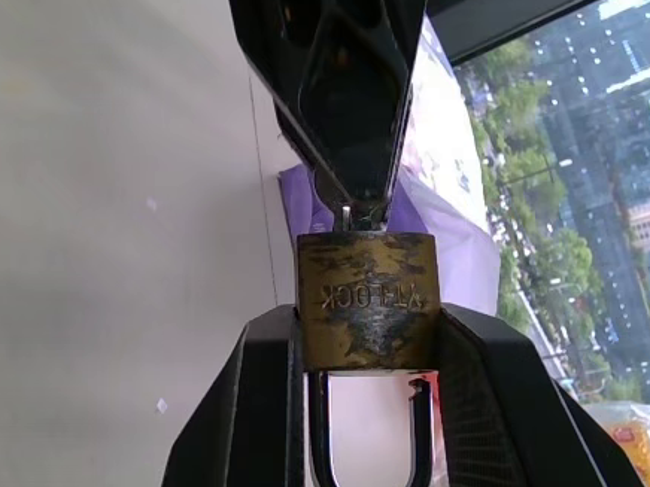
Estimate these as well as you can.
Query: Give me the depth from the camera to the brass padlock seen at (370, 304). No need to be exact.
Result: around 10 cm
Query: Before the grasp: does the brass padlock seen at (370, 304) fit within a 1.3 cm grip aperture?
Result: no
